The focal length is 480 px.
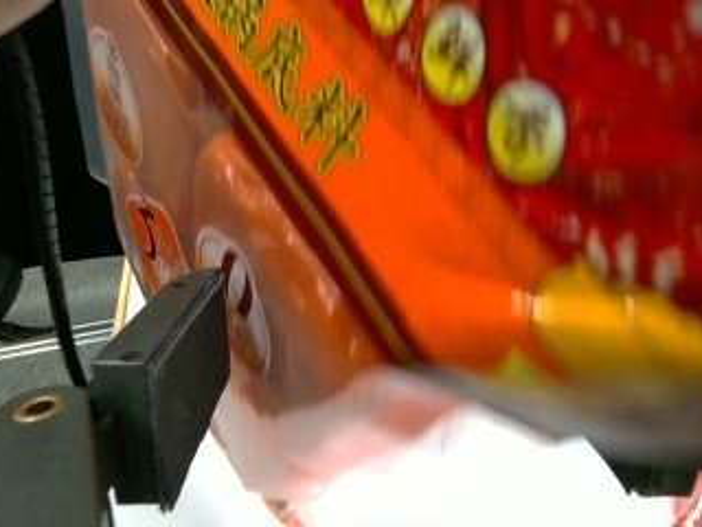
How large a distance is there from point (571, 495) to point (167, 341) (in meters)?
0.221

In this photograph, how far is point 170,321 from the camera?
0.087 meters

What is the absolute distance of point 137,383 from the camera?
74mm

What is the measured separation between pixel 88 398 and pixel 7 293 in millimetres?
367

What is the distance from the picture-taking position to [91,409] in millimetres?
71

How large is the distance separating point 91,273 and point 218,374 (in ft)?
5.373

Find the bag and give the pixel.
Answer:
[538, 165]

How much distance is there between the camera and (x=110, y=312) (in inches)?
53.70

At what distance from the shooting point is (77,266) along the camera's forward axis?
1559 millimetres

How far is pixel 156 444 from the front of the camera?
76 mm

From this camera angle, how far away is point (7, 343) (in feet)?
4.011

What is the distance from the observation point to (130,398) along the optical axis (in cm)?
7.4

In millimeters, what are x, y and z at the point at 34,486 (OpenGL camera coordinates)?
(-38, -27, -56)

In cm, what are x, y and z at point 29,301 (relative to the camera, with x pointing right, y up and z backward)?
(-93.7, -11.2, -136.6)
